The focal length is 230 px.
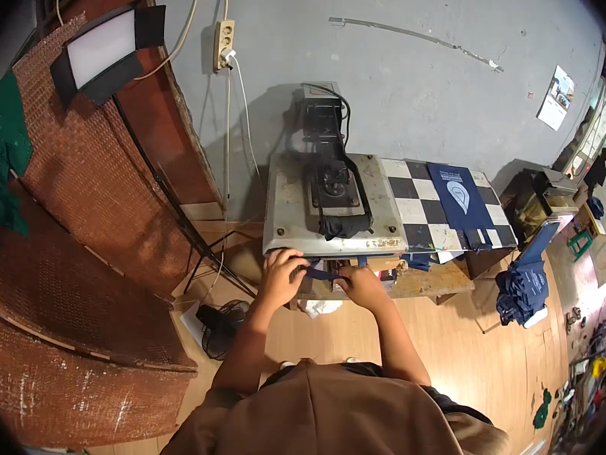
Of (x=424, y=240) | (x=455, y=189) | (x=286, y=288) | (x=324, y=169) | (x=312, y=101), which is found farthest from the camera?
(x=455, y=189)

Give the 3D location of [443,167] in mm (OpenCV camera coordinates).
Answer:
(779, -329, 1084)

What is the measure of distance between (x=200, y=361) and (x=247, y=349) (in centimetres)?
127.1

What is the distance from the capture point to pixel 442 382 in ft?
3.83

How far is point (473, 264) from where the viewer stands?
1213mm

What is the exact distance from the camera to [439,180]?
1.00 meters

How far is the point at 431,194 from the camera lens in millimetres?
942

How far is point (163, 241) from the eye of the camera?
1139mm

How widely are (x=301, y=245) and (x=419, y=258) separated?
40.41 inches

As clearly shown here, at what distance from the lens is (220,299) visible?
143.0 cm

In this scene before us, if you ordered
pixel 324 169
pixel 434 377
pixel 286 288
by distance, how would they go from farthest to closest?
pixel 434 377 → pixel 324 169 → pixel 286 288

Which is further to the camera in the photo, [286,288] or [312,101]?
[312,101]

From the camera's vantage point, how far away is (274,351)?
53.81 inches

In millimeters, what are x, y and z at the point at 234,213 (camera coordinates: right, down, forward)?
(-509, -102, 1670)

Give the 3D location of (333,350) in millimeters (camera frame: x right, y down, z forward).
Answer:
(193, 784, 1325)

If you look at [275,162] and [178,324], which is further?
[178,324]

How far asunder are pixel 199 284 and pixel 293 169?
1.25m

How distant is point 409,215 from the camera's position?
0.88 metres

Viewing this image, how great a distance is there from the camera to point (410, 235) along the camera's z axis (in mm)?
832

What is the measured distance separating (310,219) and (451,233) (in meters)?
0.64

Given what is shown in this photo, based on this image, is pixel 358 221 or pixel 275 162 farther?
pixel 275 162

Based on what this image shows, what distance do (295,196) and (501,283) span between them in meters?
1.47

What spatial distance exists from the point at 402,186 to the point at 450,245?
13.47 inches
